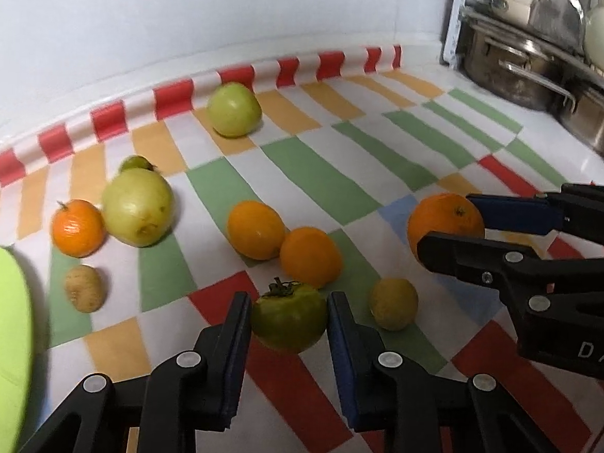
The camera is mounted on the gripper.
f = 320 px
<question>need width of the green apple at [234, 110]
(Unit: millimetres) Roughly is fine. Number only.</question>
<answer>47</answer>
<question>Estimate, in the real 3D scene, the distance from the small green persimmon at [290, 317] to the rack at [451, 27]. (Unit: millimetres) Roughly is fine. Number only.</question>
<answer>578</answer>
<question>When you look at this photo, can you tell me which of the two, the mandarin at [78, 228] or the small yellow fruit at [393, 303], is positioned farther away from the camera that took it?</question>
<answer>mandarin</answer>
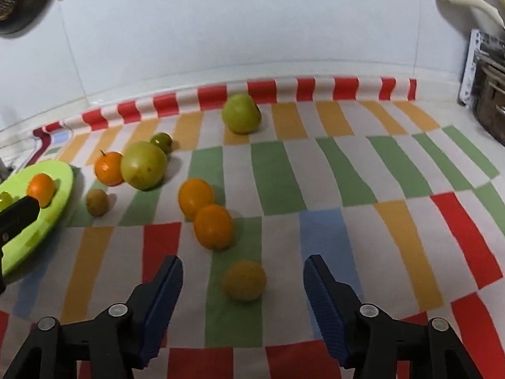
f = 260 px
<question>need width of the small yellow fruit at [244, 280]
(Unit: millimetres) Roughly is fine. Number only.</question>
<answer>27</answer>
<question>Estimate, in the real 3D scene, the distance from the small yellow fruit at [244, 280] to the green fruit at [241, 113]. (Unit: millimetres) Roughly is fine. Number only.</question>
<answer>206</answer>
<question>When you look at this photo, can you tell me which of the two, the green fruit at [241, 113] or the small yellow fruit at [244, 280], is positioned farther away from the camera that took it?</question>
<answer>green fruit</answer>
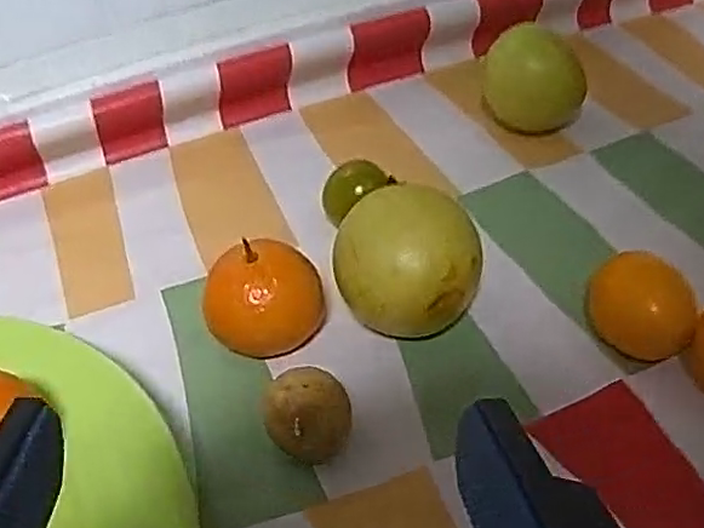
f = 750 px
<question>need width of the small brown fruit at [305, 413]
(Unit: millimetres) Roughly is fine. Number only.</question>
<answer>29</answer>
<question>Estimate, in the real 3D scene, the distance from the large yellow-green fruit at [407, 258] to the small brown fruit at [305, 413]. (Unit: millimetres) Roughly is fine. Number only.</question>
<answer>57</answer>
